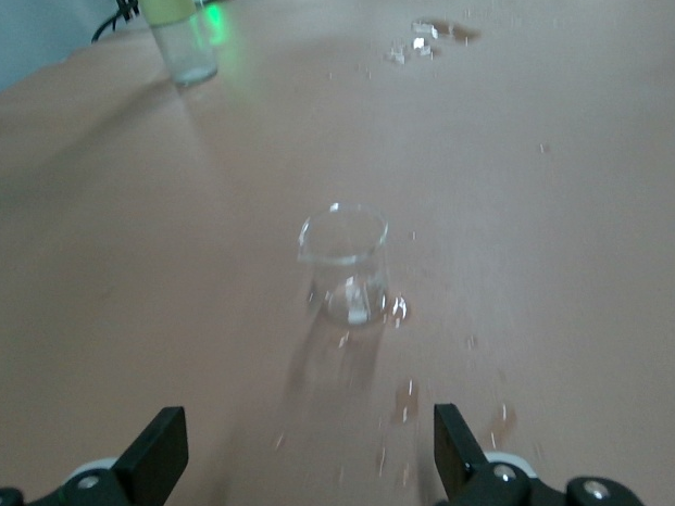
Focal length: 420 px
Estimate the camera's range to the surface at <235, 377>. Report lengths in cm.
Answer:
Estimated at 25.1cm.
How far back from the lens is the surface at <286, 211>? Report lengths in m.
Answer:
0.363m, roughly.
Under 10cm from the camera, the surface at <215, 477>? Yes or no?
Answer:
no
